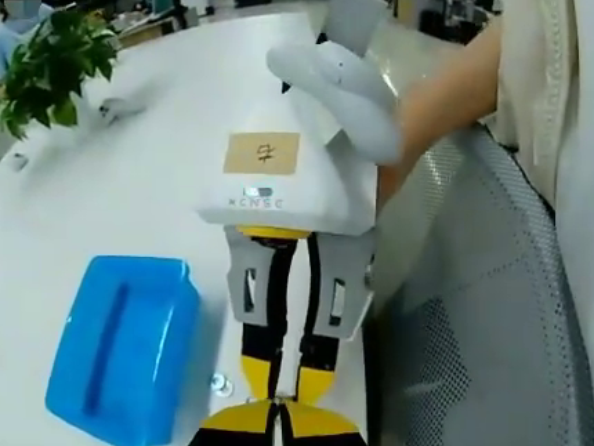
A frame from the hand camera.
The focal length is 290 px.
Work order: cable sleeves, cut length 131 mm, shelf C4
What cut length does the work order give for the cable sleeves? 131 mm
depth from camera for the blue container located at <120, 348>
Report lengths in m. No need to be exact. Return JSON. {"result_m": 0.23}
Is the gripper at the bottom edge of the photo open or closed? Closed or nearly closed
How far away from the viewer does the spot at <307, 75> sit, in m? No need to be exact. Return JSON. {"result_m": 0.09}
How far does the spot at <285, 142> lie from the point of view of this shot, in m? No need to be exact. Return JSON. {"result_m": 0.09}
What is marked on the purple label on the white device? The label is tan, not purple; it has a dark handwritten mark
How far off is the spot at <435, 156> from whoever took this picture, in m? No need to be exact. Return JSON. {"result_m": 0.26}
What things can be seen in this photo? Blue tray, plant, white table, grippers, mesh chair, person's arm
